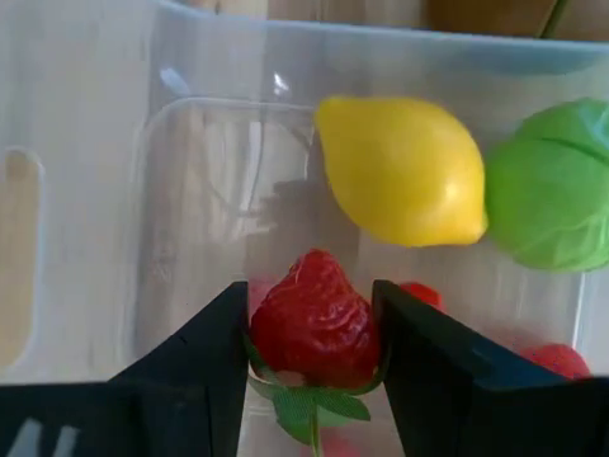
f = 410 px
does the gripper's pointing line pass within 1 inch of the yellow lemon at [402, 170]
(a) Yes (b) No
(b)
is the green ball at [574, 168] left of the jaws
(a) No (b) Yes
(a)
How far apart are the jaw tips and the red strawberry at [315, 333]? Use inches.
0.9 inches
